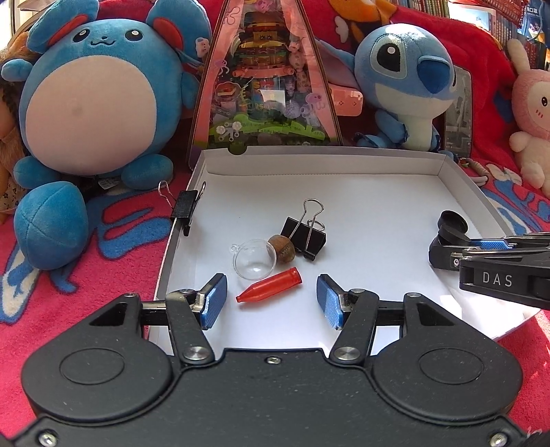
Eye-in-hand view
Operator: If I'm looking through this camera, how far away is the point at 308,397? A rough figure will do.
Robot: 0.04 metres.
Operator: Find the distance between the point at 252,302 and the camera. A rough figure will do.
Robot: 0.16 metres.
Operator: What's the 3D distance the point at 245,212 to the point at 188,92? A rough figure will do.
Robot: 0.14 metres.
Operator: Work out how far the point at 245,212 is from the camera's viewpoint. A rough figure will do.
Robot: 0.23 metres.
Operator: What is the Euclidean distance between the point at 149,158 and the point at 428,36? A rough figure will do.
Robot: 0.35 metres.
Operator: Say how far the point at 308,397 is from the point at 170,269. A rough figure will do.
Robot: 0.13 metres.
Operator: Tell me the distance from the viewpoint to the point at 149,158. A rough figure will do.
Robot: 0.25 metres.
